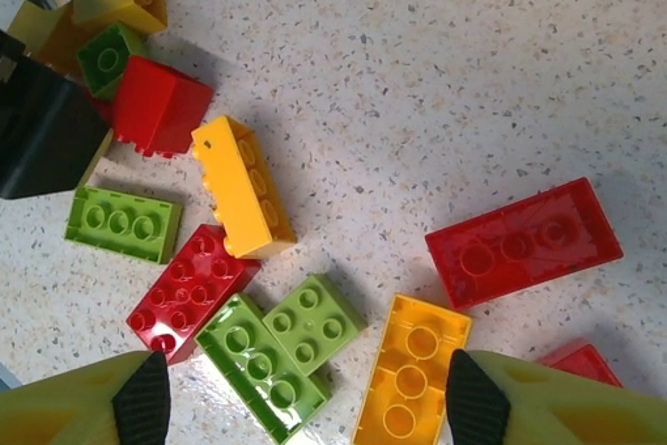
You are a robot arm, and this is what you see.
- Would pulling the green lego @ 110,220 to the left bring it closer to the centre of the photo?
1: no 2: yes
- 1
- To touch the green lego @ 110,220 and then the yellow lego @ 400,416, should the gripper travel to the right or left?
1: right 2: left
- 1
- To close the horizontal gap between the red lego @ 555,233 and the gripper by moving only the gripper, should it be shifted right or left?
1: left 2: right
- 2
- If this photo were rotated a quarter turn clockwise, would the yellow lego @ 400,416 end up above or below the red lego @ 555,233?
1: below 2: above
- 2
